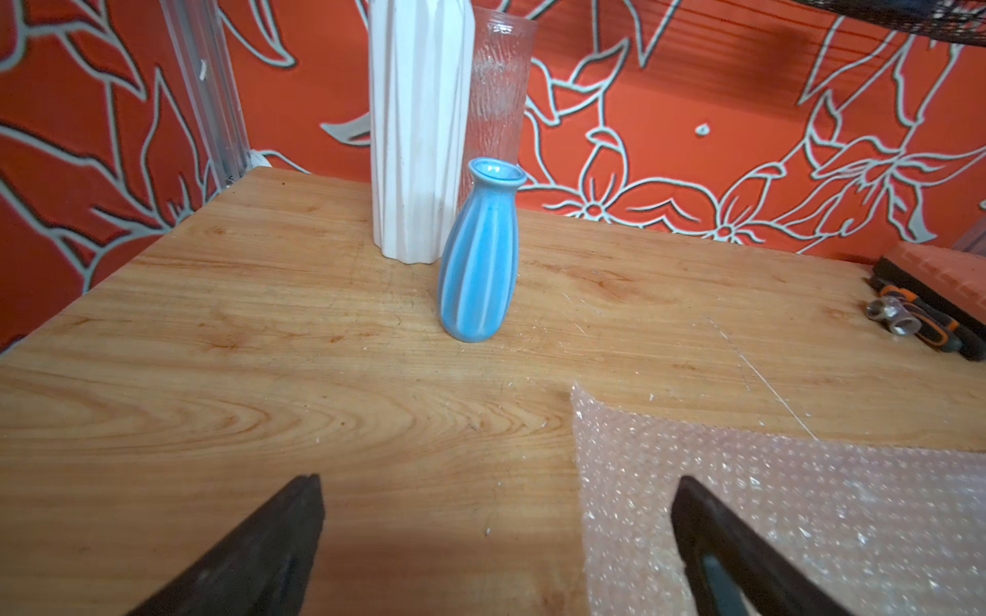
how should u move the fingers to reach the bubble wrap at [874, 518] (side, height, depth)
(a) right by 246mm / down by 134mm / forward by 77mm
(b) left by 246mm / down by 134mm / forward by 77mm
(c) left by 246mm / up by 134mm / forward by 77mm
(d) right by 246mm / up by 134mm / forward by 77mm
Answer:
(a)
How far is it, along the gripper's heading, from the fingertips to the blue vase?
(a) 160mm
(b) 97mm
Answer:
(a)
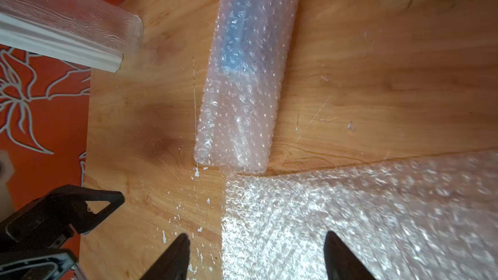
how should u move the fingers to reach the bubble wrap at [259, 2] (side, height, depth)
(a) left by 1mm / up by 107mm / forward by 146mm
(b) left by 1mm / down by 107mm / forward by 146mm
Answer:
(a)
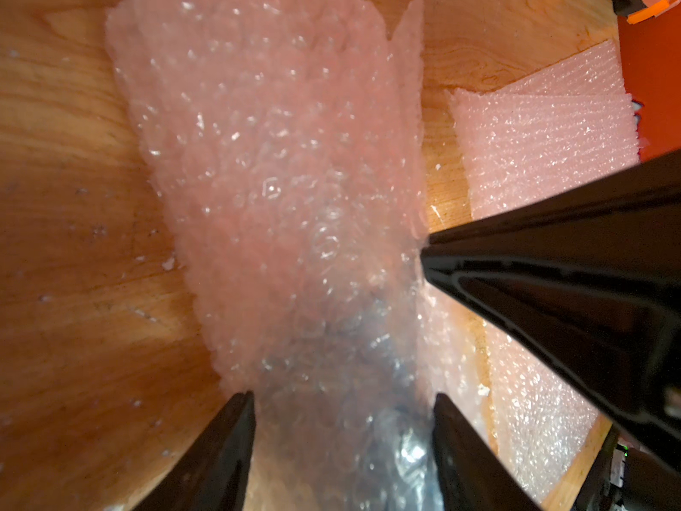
how should u move the fingers to reach the bubble wrap sheet at [231, 69] (side, height, depth)
(a) right by 37mm / up by 94mm / forward by 49mm
(b) right by 37mm / down by 94mm / forward by 49mm
(c) left by 37mm / up by 94mm / forward by 49mm
(d) left by 37mm / down by 94mm / forward by 49mm
Answer:
(c)
